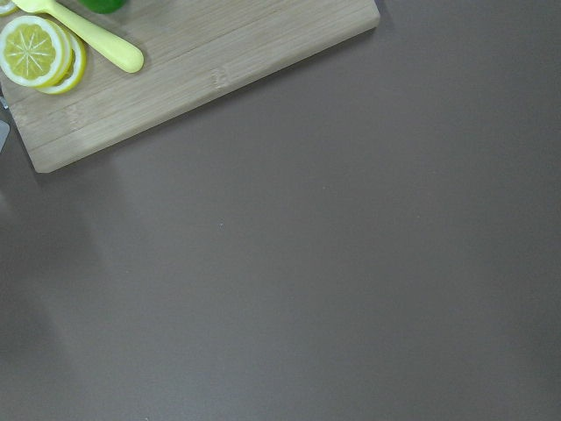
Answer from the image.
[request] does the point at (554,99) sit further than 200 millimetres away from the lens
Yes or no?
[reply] Yes
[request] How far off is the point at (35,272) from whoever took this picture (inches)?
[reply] 15.3
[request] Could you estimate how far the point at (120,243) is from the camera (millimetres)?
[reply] 381
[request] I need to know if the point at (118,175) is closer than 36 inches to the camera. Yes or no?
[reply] Yes
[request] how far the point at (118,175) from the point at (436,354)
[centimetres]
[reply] 33.3
